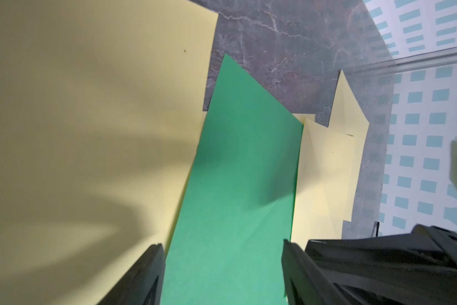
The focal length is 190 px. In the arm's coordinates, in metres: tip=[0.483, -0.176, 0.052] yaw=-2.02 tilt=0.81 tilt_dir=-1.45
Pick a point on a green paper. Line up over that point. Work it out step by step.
Green paper: pixel (224, 283)
Where the gripper would land: (188, 233)
Error right in the image: about 0.031 m
Error up in the image: about -0.049 m
Image right, in the arm's axes = (cos(yaw), sin(yaw)) = (cos(-2.02), sin(-2.02)) = (-0.434, -0.901)
Image up, in the arm's axes = (-sin(yaw), cos(yaw)) = (0.901, -0.434)
Move = error right * image right + error up * image up = 0.031 * (-0.434, -0.901) + (-0.049) * (0.901, -0.434) = (-0.058, -0.007) m
Target = tip + move = (0.483, -0.176) + (-0.058, -0.007) = (0.425, -0.183) m
Distance to move = sqrt((-0.058)^2 + (-0.007)^2) = 0.058 m
Lined up before moving (within 0.02 m)? 0.058 >= 0.02, so no
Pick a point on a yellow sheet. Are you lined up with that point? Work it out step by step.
Yellow sheet: pixel (79, 70)
Where the gripper would land: (188, 233)
Error right in the image: about -0.053 m
Error up in the image: about 0.082 m
Image right, in the arm's axes = (cos(yaw), sin(yaw)) = (cos(-2.02), sin(-2.02)) = (-0.434, -0.901)
Image up, in the arm's axes = (-sin(yaw), cos(yaw)) = (0.901, -0.434)
Move = error right * image right + error up * image up = -0.053 * (-0.434, -0.901) + 0.082 * (0.901, -0.434) = (0.097, 0.012) m
Target = tip + move = (0.483, -0.176) + (0.097, 0.012) = (0.580, -0.164) m
Distance to move = sqrt(0.097^2 + 0.012^2) = 0.098 m
Lined up (within 0.02 m)? 0.098 >= 0.02, so no
